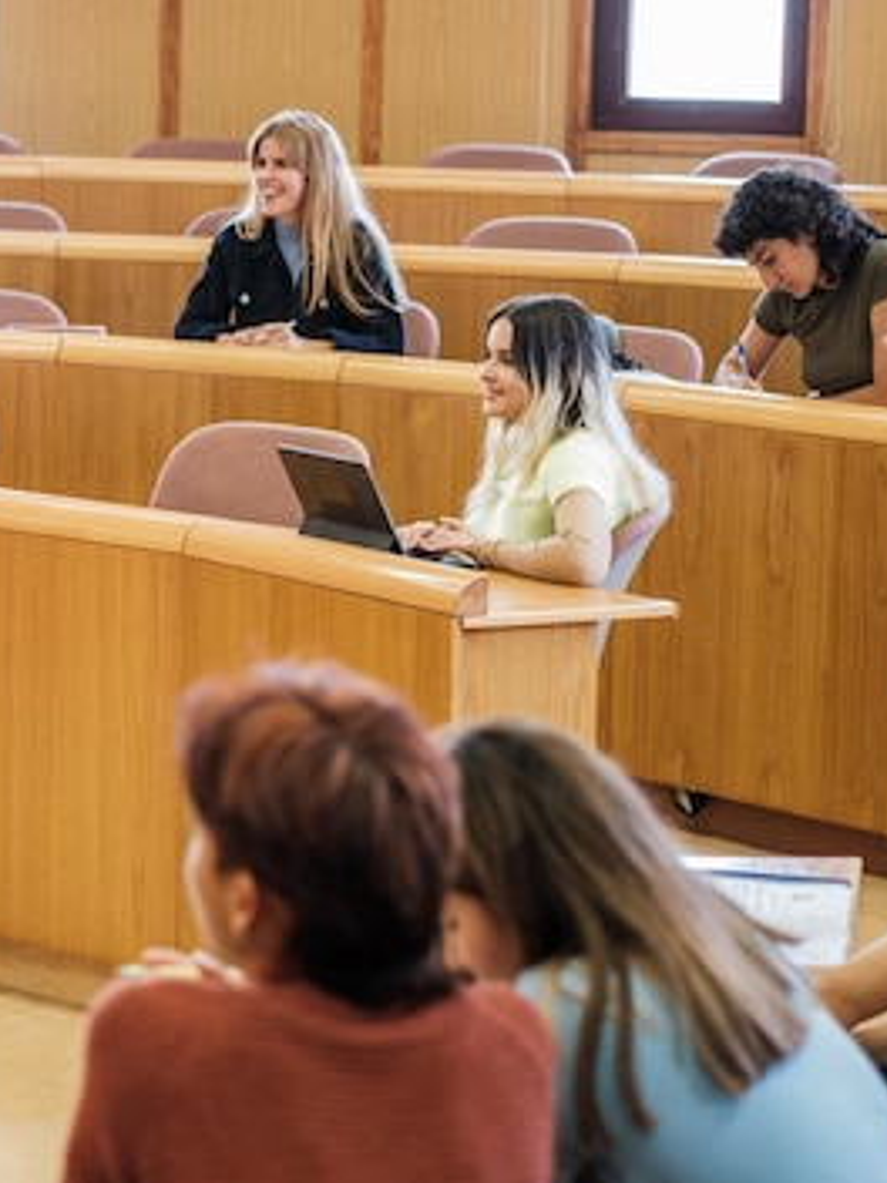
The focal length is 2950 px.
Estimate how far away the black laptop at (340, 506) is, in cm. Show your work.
Edge pixels: (278, 446), (403, 552)
Actual size ≈ 24.2 cm
Size in the image = √((403 - 278)² + (552 - 446)²) = 164 px
Distance from the camera = focal length · actual size / size in the image = 2950 · 24.2 / 164 = 435.3 cm
